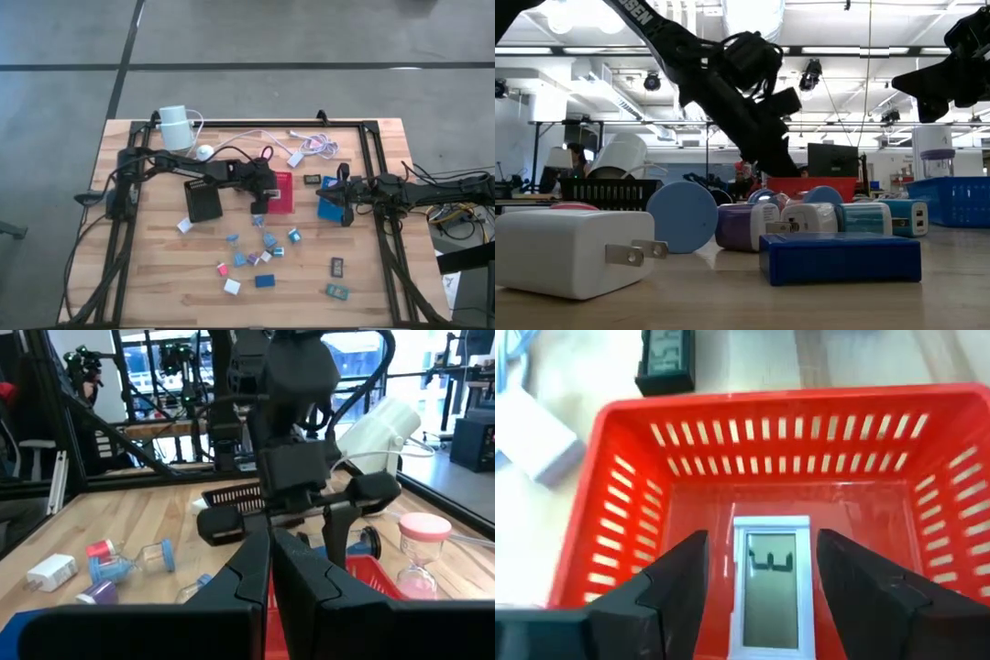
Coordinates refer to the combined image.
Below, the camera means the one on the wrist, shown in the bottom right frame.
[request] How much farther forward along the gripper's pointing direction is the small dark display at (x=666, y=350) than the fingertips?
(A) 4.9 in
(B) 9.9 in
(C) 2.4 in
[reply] A
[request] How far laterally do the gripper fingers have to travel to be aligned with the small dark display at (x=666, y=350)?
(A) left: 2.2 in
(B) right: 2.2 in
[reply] A
